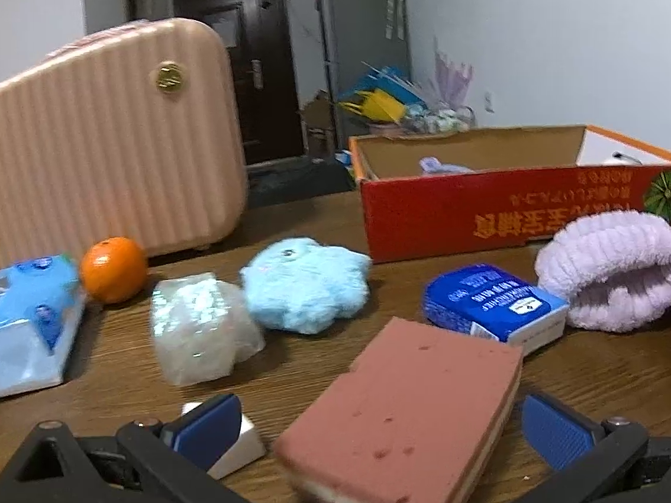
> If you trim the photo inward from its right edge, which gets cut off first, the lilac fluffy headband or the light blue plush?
The lilac fluffy headband
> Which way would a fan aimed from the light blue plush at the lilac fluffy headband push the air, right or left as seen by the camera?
Right
